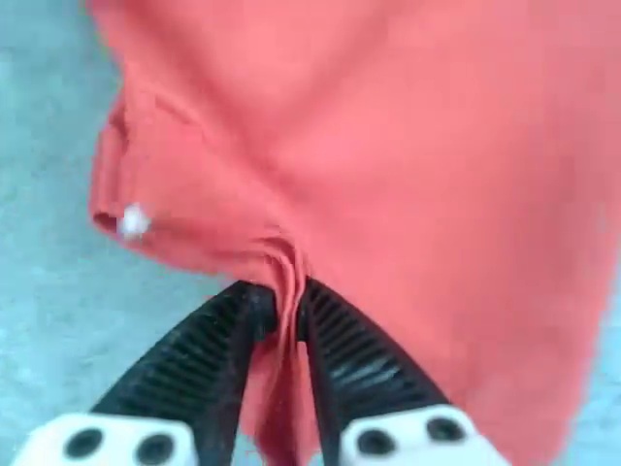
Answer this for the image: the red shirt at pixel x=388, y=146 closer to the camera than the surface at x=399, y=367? no
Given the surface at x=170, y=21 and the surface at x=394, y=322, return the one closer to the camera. the surface at x=170, y=21
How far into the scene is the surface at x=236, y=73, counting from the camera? 12.8 cm
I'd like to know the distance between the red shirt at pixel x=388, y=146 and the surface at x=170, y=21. 7.2 cm
